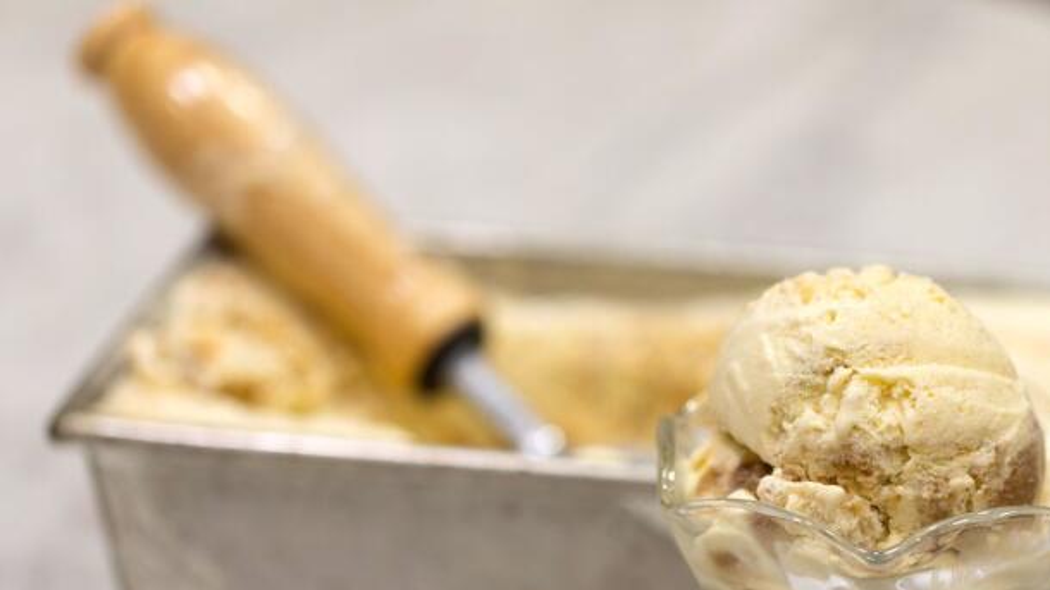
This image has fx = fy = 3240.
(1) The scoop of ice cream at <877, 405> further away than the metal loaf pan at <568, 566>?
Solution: Nope
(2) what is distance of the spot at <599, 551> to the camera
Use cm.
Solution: Looks like 65.9 cm.
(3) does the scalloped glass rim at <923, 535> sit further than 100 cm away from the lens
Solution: Nope
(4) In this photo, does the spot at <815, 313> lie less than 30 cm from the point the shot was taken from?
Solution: Nope
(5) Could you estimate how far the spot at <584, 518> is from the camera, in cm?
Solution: Looks like 65.6 cm.
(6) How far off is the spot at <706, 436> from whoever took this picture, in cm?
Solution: That's 59.8 cm.
